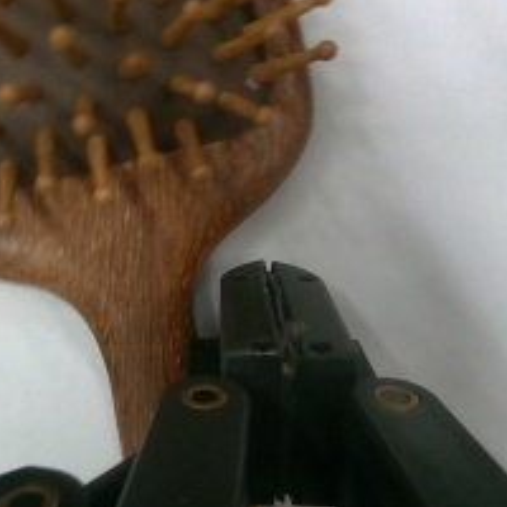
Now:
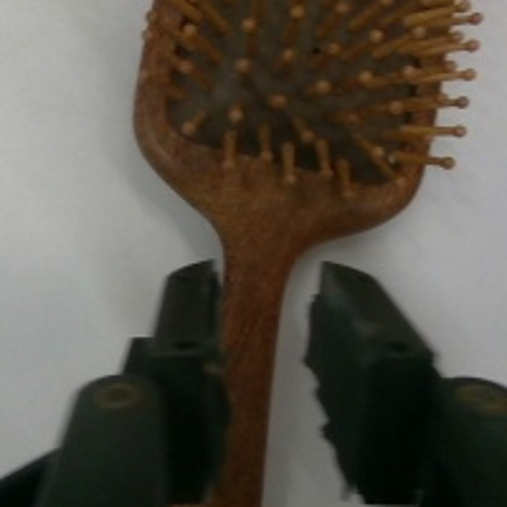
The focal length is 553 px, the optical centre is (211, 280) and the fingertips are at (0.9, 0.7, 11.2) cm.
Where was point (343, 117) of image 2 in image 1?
[137, 62]
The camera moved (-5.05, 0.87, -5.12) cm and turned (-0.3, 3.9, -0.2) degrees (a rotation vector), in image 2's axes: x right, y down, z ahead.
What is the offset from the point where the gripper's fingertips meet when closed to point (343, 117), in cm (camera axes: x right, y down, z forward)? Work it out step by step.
In image 1: (137, 62)
Lens distortion: small
Corrected for the turn = (137, 62) rotated by (0.3, -3.9, 0.2) degrees = (99, 56)
Disparity in x = 99 - 343 = -244 px
Pixels from centre = 99 - 211 = -112 px
Depth = (focal length * move right - pixels from centre * move ahead) / disparity = (553 * (-5.05) - (-112) * (-5.12)) / (-244) = (-2792.65 - 573.44) / (-244) = -3366.09 / (-244) = 13.8 cm
Right of the camera = (x - centre x) * depth / focal length = (343 - 211) * 13.8 / 553 = 3.3 cm
Down from the camera = (y - centre y) * depth / focal length = (117 - 280) * 13.8 / 553 = -4.1 cm
From the fingertips = (right, down, depth) - fingertips = (3.3, -4.1, 13.8) - (0.9, 0.7, 11.2) = (2.4, -4.8, 2.6) cm
Between the fingers? no
